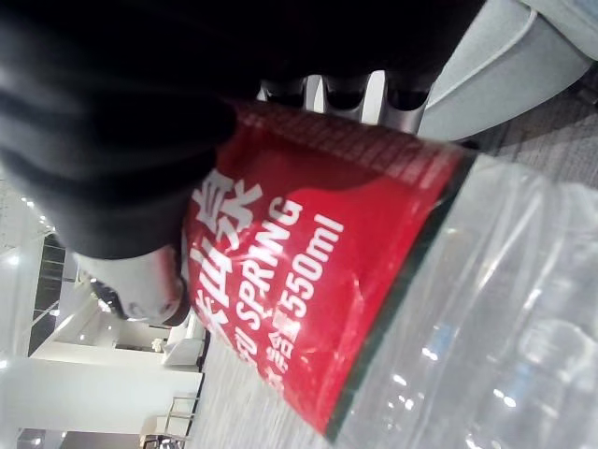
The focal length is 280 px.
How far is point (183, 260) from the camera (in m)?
0.079
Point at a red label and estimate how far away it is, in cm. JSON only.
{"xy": [302, 233], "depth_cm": 6.5}
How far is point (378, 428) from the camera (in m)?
0.061
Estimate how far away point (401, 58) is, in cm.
6.1
